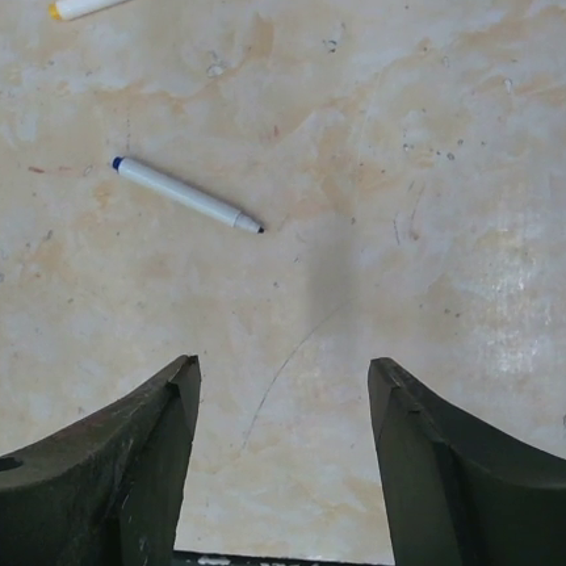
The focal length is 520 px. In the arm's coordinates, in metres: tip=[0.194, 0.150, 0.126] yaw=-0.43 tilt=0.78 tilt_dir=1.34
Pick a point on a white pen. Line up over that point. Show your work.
White pen: at (130, 168)
Going straight down, the gripper lands at: (332, 312)
Error right in the picture: about -0.102 m
Error up in the picture: about 0.072 m
Picture right, in the arm's axes = (cos(yaw), sin(yaw)) = (cos(-0.43), sin(-0.43)) = (0.909, -0.417)
Picture up, in the arm's axes = (-sin(yaw), cos(yaw)) = (0.417, 0.909)
Move = error right * picture right + error up * picture up = -0.102 * (0.909, -0.417) + 0.072 * (0.417, 0.909) = (-0.063, 0.108) m
Goal = tip + move = (0.194, 0.150) + (-0.063, 0.108) = (0.131, 0.258) m
Distance to move = sqrt((-0.063)^2 + 0.108^2) = 0.125 m
Lined up before the move (within 0.02 m)? 0.125 >= 0.02, so no
